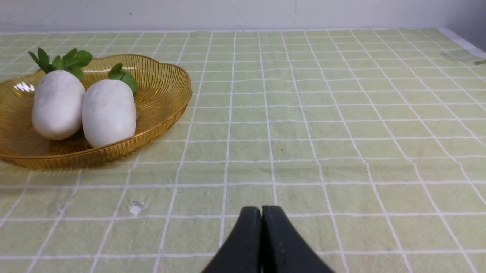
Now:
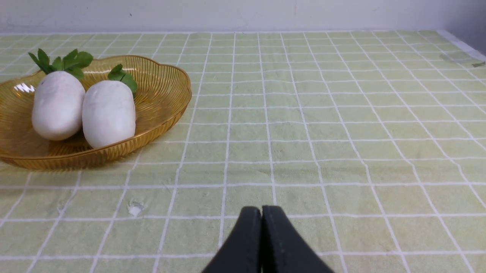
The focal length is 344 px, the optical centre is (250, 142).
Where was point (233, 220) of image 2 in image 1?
[234, 219]
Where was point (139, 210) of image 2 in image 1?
[139, 209]
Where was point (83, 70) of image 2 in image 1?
[83, 69]
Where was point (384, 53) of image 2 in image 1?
[385, 51]
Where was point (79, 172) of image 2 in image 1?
[80, 171]
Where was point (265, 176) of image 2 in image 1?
[266, 175]
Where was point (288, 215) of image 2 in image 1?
[289, 214]
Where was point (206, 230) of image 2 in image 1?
[207, 229]
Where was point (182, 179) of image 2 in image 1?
[183, 178]
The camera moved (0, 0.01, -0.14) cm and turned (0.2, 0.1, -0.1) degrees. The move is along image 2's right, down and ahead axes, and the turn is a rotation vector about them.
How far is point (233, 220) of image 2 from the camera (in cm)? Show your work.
In image 1: (234, 219)
Lens distortion: small
Corrected for the turn = (234, 219) rotated by (-0.2, -0.1, 0.1) degrees = (233, 220)
Disparity in x = 233 - 233 = 0 px, too small to triangulate
Estimated depth ≈ 30.9 cm
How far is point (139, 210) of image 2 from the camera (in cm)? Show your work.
In image 1: (139, 209)
Lens distortion: small
Corrected for the turn = (139, 209) rotated by (-0.2, -0.1, 0.1) degrees = (138, 210)
Disparity in x = 138 - 139 = -1 px, too small to triangulate
Estimated depth ≈ 31.9 cm
